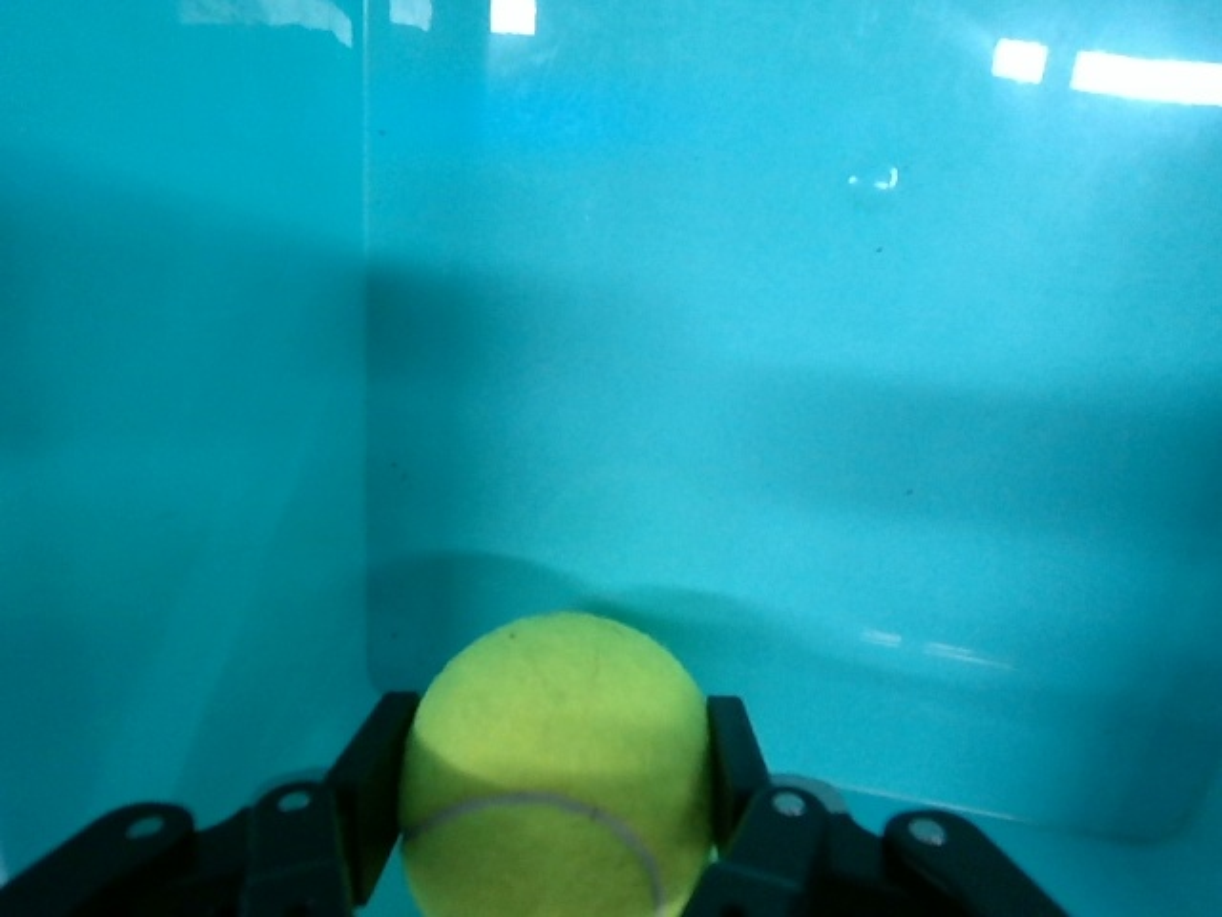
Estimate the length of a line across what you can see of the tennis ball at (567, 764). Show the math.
True span ≈ 5.5 cm
Edges: (403, 764), (709, 764)
Apparent span = 709 − 403 = 306 px
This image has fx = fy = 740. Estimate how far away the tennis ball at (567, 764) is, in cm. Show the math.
Depth = focal length × true span ÷ apparent span = 740 × 5.5 ÷ 306 = 13.3 cm
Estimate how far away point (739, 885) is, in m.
0.089
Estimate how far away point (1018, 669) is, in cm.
18.0
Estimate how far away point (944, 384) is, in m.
0.162
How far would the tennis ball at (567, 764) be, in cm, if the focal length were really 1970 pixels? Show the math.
Depth = focal length × true span ÷ apparent span = 1970 × 5.5 ÷ 306 = 35.4 cm
